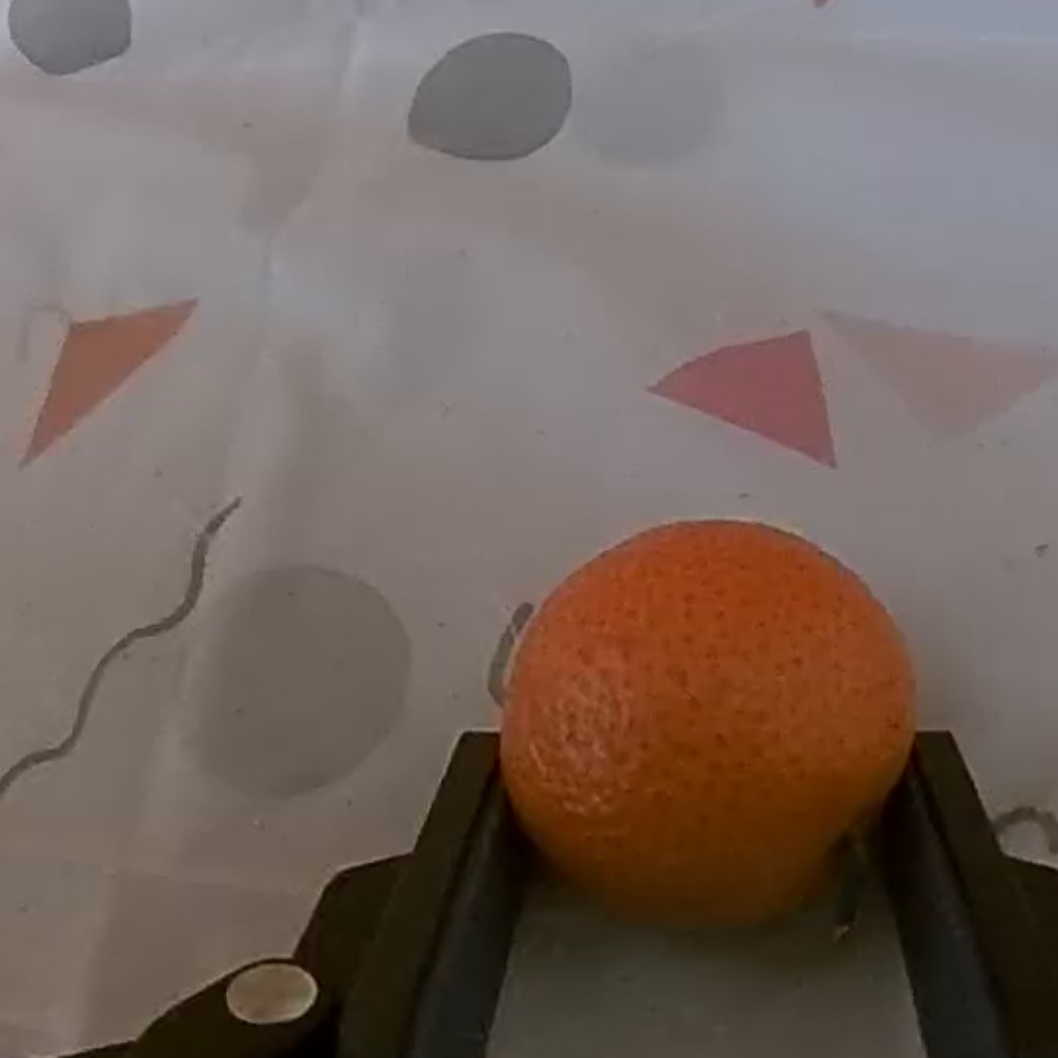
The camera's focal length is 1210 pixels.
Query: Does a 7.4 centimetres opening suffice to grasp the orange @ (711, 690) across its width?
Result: yes
